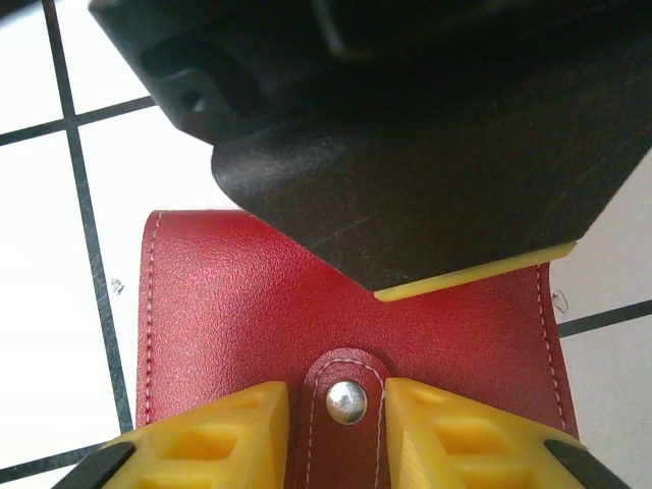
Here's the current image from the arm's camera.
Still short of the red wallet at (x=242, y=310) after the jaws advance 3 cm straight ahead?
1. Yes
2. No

2

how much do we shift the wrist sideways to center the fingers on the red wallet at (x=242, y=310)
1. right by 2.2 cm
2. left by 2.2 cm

2

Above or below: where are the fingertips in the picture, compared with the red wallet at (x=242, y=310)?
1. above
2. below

2

